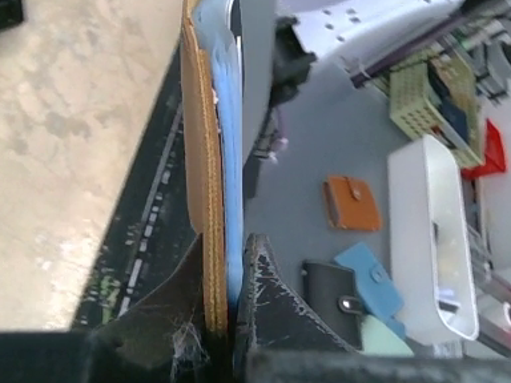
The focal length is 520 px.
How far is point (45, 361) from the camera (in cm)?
3.2
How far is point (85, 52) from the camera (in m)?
0.566
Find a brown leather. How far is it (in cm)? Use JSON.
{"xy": [351, 205], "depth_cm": 75.5}
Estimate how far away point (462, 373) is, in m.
0.032
